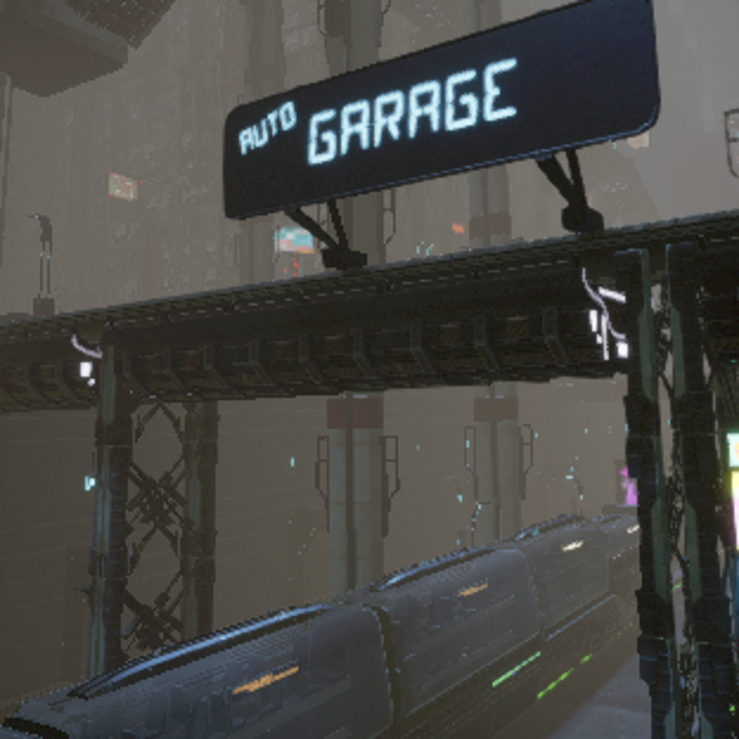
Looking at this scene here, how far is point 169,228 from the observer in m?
82.6

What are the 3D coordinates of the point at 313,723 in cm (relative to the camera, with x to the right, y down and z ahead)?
(-118, 894, 2108)

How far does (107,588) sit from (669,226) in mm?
15316

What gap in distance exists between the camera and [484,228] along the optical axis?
36475 millimetres

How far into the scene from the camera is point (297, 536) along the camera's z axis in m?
42.0

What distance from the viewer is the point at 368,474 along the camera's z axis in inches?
1073

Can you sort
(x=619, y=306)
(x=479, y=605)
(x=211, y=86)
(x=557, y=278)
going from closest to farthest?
(x=557, y=278) < (x=619, y=306) < (x=479, y=605) < (x=211, y=86)

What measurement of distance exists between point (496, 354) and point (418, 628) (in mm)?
13321

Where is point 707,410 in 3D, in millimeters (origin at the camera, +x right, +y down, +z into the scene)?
(5139, 628, 10916)

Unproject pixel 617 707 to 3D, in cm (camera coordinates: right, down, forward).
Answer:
(907, 1203, 2753)

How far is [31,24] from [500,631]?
2979 cm

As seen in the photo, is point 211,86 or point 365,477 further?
point 211,86

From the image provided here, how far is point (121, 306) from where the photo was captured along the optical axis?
57.5 ft

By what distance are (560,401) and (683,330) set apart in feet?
200

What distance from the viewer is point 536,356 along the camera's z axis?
41.5 feet

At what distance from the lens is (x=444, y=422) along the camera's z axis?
54819 millimetres

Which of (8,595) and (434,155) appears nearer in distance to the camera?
(434,155)

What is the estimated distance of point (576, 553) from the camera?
31261mm

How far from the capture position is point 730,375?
12.5 meters

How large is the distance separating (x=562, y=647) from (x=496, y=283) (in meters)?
19.4

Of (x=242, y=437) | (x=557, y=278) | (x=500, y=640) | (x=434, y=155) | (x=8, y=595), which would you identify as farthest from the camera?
(x=242, y=437)

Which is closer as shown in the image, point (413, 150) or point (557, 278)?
point (413, 150)

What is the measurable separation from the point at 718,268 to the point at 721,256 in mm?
184
